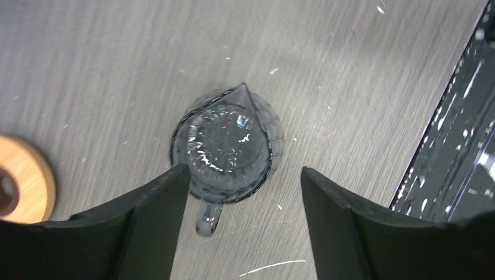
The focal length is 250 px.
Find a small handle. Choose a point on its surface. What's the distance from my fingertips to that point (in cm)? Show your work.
Where the fingertips would meet: pixel (243, 171), depth ≈ 14.9 cm
Small handle: pixel (206, 223), depth ≈ 20.6 cm
Ahead = object depth − fingertip depth = 20.6 − 14.9 = 5.7 cm
Right of the fingertips ≈ -3.1 cm
Down from the fingertips ≈ 4.9 cm
Straight-line distance = √(ahead² + right² + down²) = √(5.7² + (-3.1)² + 4.9²) = 8.1 cm
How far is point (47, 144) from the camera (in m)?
0.286
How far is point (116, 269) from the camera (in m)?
0.069
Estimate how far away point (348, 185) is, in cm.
28.0
